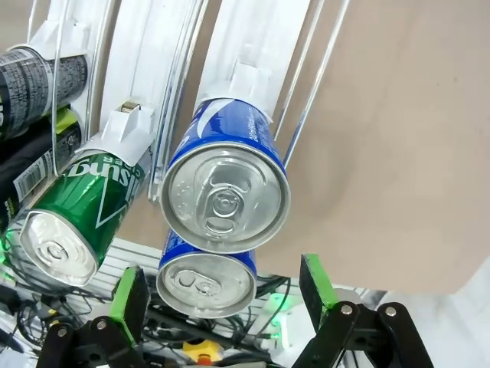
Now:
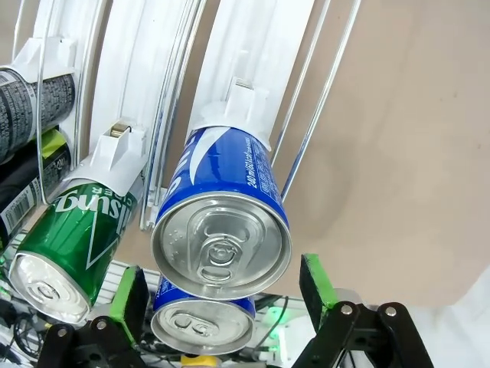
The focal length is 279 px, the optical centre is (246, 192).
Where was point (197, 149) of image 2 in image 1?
[204, 116]
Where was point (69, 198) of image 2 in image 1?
[81, 165]
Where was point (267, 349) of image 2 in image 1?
[269, 336]
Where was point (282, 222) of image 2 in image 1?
[282, 174]
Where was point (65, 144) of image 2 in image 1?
[76, 122]
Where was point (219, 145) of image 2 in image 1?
[224, 111]
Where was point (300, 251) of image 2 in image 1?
[302, 231]
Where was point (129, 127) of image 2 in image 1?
[138, 105]
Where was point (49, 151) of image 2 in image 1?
[60, 128]
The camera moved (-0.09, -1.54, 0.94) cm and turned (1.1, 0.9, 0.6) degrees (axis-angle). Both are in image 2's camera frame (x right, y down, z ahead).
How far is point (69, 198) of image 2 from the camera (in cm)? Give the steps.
In image 1: (81, 165)
Lens distortion: too large to triangulate
Estimated depth ≈ 13.6 cm
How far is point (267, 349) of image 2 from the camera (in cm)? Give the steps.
In image 1: (269, 336)
Lens distortion: too large to triangulate
Estimated depth ≈ 55.5 cm
